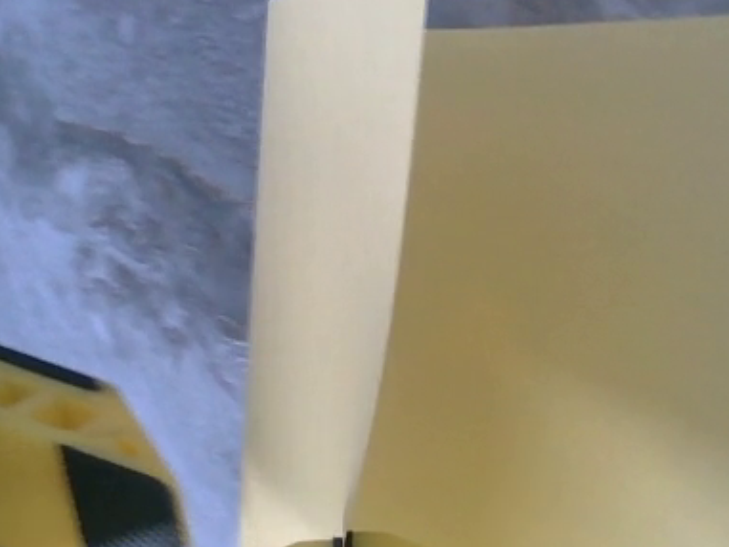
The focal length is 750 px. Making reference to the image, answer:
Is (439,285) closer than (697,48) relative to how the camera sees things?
No

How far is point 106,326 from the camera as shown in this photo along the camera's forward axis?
290 millimetres

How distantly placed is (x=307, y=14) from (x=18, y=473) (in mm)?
113

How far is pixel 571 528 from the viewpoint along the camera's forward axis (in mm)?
124

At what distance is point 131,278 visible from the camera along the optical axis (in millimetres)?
266

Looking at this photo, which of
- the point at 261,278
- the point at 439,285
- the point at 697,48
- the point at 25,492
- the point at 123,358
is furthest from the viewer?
the point at 123,358

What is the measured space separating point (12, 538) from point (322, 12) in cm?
12.2

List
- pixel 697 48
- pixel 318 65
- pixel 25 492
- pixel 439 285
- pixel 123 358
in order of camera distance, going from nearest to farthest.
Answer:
pixel 697 48 → pixel 25 492 → pixel 439 285 → pixel 318 65 → pixel 123 358

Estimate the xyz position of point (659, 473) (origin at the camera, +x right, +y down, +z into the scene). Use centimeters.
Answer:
(4.4, 3.0, 11.1)

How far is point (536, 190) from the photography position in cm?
12.5

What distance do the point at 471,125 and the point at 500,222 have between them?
1.9cm

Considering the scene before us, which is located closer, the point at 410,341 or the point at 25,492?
the point at 25,492

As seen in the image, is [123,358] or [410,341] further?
[123,358]

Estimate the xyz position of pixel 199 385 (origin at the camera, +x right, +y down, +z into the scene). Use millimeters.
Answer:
(-51, 35, 229)

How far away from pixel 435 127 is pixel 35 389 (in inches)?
3.54

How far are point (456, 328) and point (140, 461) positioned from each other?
62mm

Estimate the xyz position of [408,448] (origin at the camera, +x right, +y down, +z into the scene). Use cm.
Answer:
(0.9, 3.6, 15.5)

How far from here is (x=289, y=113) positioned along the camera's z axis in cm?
17.7

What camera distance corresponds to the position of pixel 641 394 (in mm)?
113

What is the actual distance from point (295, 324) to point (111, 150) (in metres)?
0.131

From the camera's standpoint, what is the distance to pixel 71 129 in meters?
0.304

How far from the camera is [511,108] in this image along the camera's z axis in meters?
0.128

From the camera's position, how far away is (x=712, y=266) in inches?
4.06
